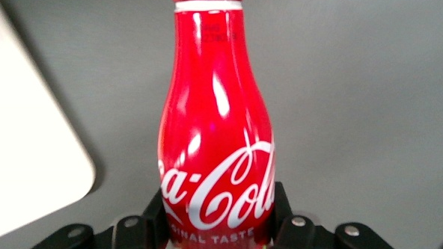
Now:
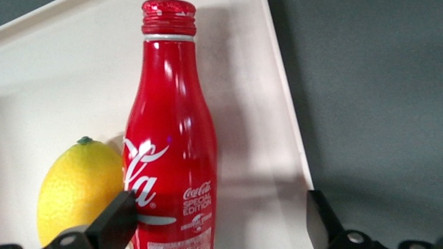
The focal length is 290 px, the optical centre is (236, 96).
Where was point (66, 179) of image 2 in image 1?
out of view
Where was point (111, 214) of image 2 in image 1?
on the gripper
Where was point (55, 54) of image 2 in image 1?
out of view
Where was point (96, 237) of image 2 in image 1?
on the gripper
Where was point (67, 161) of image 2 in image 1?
out of view
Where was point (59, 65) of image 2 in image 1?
out of view
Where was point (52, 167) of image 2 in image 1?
out of view
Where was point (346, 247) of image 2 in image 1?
on the gripper
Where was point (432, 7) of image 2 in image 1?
[87, 8]
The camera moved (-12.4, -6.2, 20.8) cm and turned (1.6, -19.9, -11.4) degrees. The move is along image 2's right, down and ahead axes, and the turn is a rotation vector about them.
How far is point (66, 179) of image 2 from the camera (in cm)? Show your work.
Match in image 1: out of view, so can't triangulate
Estimated depth ≈ 16.0 cm
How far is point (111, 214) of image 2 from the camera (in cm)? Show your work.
Match in image 1: it moves with the camera, so can't triangulate
Estimated depth ≈ 11.5 cm
